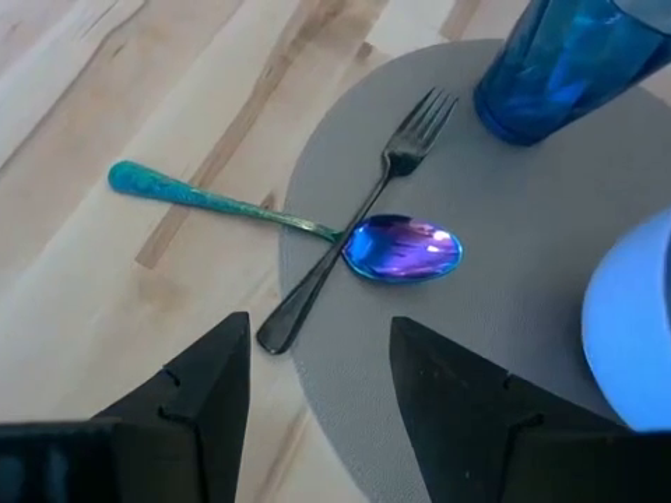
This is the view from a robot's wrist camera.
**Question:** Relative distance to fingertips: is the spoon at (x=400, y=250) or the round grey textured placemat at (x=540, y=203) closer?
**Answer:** the spoon

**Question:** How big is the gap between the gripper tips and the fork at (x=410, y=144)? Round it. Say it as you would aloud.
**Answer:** twenty-three centimetres

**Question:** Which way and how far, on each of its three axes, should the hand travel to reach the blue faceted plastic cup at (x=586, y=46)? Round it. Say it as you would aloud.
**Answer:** right: fifteen centimetres, up: eight centimetres and forward: sixteen centimetres

